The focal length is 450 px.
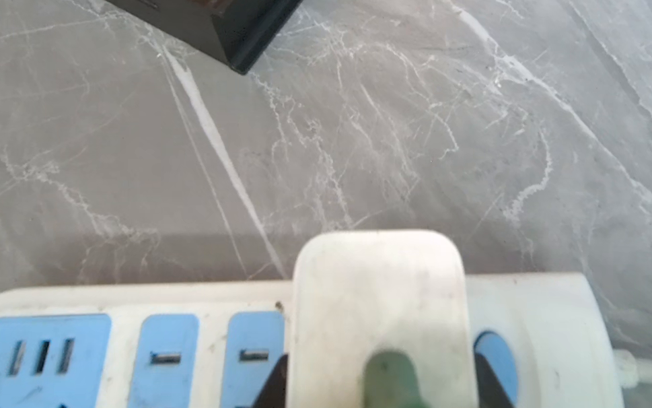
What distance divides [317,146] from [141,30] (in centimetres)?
9.8

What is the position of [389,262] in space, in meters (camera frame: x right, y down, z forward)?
(0.013, 0.010, 0.091)

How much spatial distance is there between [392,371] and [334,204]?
10.2cm

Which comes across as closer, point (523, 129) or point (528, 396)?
point (528, 396)

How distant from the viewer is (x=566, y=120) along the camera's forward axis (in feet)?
0.602

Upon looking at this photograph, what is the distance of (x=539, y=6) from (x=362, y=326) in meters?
0.189

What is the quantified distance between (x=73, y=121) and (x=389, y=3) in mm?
145

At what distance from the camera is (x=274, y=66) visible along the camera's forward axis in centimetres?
20.0

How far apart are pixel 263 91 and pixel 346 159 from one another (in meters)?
0.047

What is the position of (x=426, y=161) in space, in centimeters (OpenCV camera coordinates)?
(4.2, -1.7, 18.2)

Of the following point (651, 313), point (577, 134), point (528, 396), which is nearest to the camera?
point (528, 396)

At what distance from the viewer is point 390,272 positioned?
0.090m

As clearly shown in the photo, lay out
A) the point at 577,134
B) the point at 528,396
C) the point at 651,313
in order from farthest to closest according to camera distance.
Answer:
the point at 577,134 > the point at 651,313 > the point at 528,396

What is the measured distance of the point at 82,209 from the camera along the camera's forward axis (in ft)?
0.608

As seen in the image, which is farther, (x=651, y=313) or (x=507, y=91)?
(x=507, y=91)

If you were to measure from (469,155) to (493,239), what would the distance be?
0.033m

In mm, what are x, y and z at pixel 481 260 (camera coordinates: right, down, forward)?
(59, 19, 169)

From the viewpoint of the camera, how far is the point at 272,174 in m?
0.184

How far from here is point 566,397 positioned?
127mm

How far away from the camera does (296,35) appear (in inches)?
8.05

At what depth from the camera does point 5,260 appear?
0.181 meters

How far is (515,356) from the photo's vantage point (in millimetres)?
130

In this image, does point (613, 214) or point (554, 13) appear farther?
point (554, 13)
